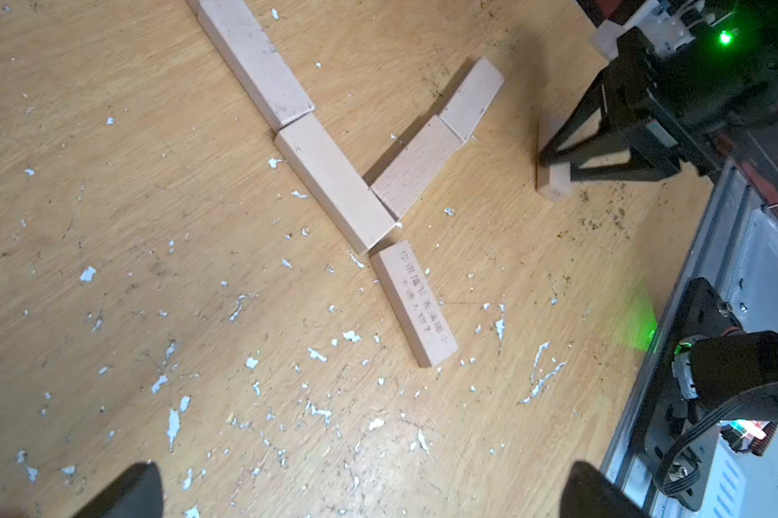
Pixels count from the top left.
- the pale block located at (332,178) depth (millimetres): 270
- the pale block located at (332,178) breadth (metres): 0.032
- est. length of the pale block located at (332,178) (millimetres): 90
